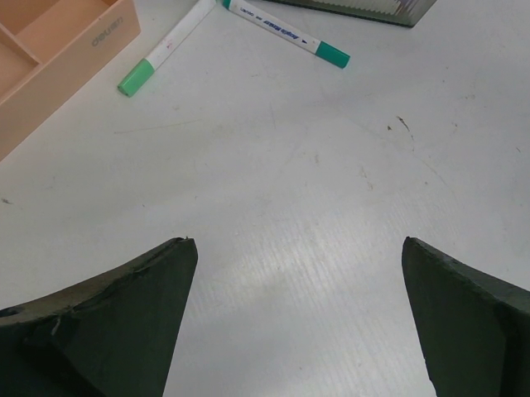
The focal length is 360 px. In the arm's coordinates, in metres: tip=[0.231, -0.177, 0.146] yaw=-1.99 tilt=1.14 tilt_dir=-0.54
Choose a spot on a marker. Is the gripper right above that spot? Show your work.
Marker: at (142, 70)
Spot straight below the gripper: (253, 266)
Gap right in the image ≈ -0.094 m
Gap up in the image ≈ 0.149 m
Image right, in the arm's axes = (cos(yaw), sin(yaw)) = (cos(-1.99), sin(-1.99)) = (-0.407, -0.913)
Image up, in the arm's axes = (-sin(yaw), cos(yaw)) = (0.913, -0.407)
Move = gap right × image right + gap up × image up = -0.094 × (-0.407, -0.913) + 0.149 × (0.913, -0.407) = (0.174, 0.025) m
New position = tip + move = (0.231, -0.177) + (0.174, 0.025) = (0.405, -0.152) m
Length of the move = √(0.174² + 0.025²) = 0.176 m
Lined up (within 0.02 m)? 0.176 ≥ 0.02, so no
